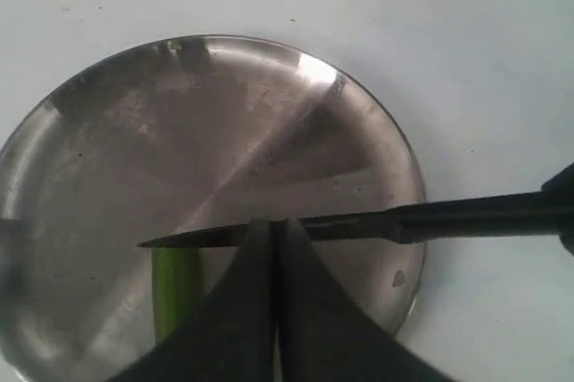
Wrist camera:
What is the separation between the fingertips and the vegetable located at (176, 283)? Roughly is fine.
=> 14cm
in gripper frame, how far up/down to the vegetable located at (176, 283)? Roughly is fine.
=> down 9cm
